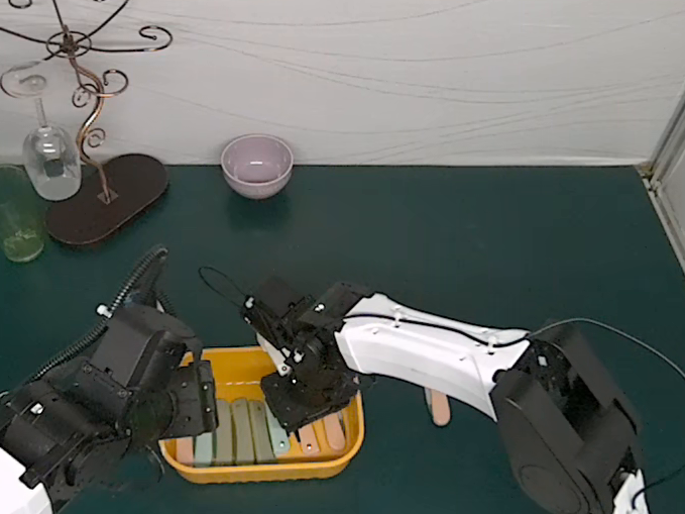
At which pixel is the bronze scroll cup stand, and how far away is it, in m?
(111, 201), 1.179 m
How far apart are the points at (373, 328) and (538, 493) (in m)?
0.189
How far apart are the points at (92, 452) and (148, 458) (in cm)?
15.6
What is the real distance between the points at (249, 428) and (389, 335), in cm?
34.2
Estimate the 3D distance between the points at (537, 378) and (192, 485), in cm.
47.1
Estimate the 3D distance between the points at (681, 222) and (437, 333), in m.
0.819
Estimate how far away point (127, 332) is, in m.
0.571
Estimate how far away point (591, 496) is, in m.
0.544
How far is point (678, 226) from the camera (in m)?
1.240
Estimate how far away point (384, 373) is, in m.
0.682
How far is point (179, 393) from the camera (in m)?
0.685
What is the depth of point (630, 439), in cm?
57.7
